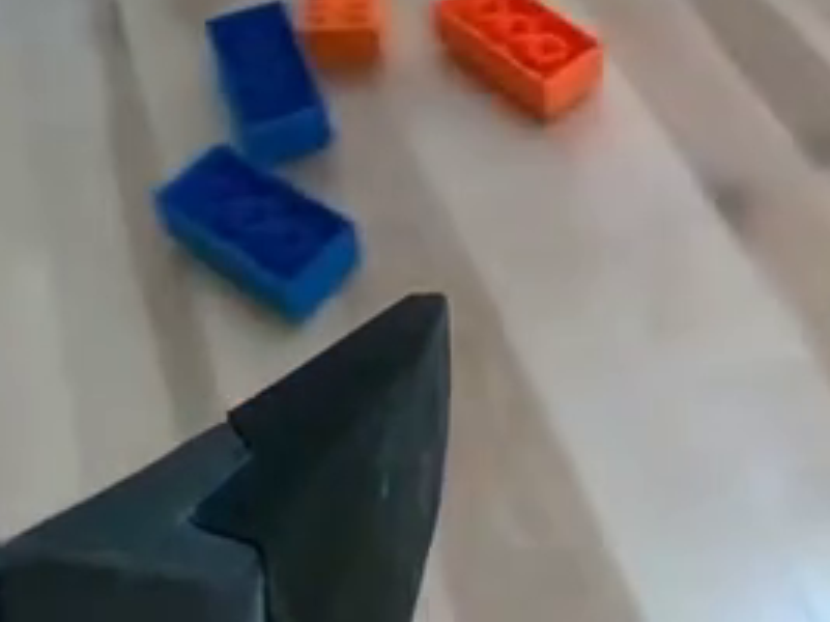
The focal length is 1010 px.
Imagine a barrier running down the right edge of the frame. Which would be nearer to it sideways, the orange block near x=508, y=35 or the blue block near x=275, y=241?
the orange block
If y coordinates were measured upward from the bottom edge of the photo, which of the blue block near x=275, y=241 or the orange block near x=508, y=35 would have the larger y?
the orange block
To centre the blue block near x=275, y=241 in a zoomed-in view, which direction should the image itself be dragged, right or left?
right
